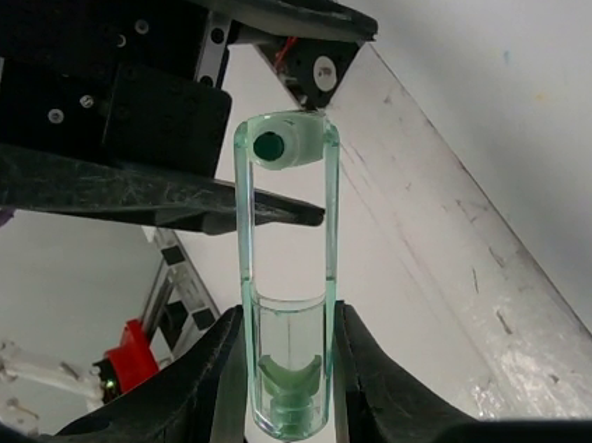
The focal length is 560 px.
depth at the point at (160, 46) - 0.210 m
the point at (564, 208) depth estimate - 0.333 m
est. distance the point at (564, 120) to the point at (60, 256) - 0.999 m
greater camera distance (the point at (417, 83), the point at (60, 256)) - The point at (60, 256)
measured depth of the point at (564, 120) - 0.320 m
